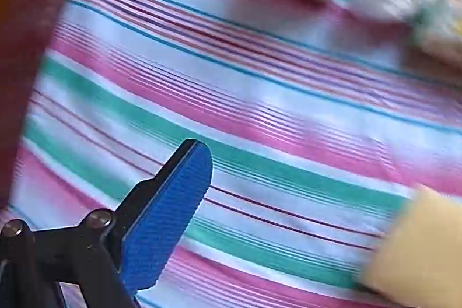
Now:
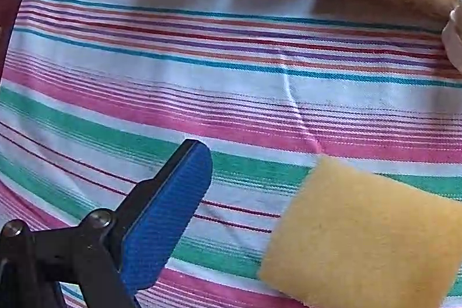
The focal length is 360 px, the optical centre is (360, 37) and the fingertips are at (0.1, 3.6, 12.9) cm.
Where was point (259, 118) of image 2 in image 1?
[347, 146]
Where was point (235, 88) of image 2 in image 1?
[326, 117]
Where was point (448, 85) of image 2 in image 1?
out of view
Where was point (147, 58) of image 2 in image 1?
[238, 72]
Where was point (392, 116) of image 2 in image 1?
[455, 161]
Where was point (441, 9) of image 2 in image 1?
out of view
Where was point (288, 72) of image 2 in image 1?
[374, 112]
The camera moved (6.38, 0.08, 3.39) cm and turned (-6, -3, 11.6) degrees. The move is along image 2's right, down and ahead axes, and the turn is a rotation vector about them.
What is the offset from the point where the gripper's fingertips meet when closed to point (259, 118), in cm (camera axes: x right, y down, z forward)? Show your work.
In image 1: (347, 146)
Lens distortion: small
Corrected for the turn = (347, 146) rotated by (6, 3, -11.6) degrees = (384, 105)
Disparity in x = 384 - 259 = 125 px
Pixels from centre = 384 - 360 = 24 px
Depth = (focal length × move right - pixels from centre × move ahead) / disparity = (360 × 6.38 - 24 × 3.39) / 125 = (2296.8 - 81.36) / 125 = 2215.44 / 125 = 17.7 cm
Right of the camera ≈ -5.2 cm
Down from the camera ≈ 4.2 cm
Offset = (right, down, depth) - fingertips = (-5.2, 4.2, 17.7) - (0.1, 3.6, 12.9) = (-5.3, 0.6, 4.8) cm
Between the fingers? no
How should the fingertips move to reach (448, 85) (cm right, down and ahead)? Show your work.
In image 1: out of view, so can't triangulate
Depth ≈ 18.0 cm
Right of the camera = (x - centre x) × depth / focal length = (448 - 360) × 18.0 / 360 = 4.4 cm
Down from the camera = (y - centre y) × depth / focal length = (85 - 37) × 18.0 / 360 = 2.4 cm
Offset = (right, down, depth) - fingertips = (4.4, 2.4, 18.0) - (0.1, 3.6, 12.9) = (4.3, -1.2, 5.1) cm
Between the fingers? no
